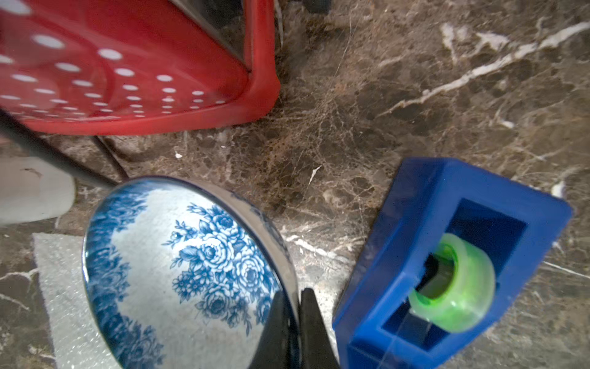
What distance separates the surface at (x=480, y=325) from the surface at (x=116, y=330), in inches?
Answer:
~8 in
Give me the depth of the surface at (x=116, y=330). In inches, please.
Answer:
~4 in
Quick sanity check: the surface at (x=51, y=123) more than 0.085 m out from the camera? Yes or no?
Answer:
Yes
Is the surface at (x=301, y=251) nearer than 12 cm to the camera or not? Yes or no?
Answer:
No
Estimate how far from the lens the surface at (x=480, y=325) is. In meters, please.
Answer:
~0.11 m
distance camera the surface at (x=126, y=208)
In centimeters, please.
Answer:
~10 cm
